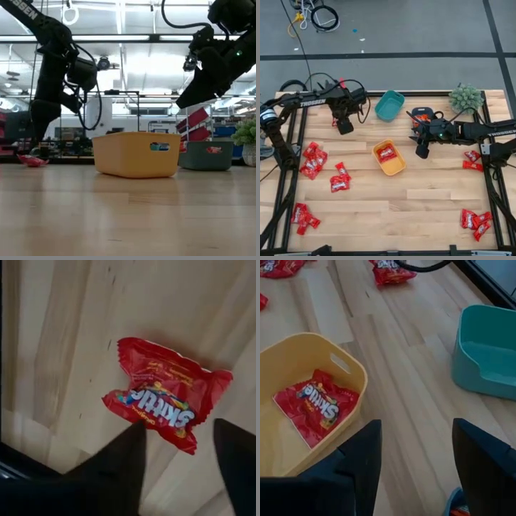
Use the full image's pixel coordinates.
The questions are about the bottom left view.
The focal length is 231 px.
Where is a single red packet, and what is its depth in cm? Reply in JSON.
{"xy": [165, 395], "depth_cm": 15.2}
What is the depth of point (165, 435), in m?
0.155
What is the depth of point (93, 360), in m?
0.180
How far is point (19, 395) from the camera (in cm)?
22.2
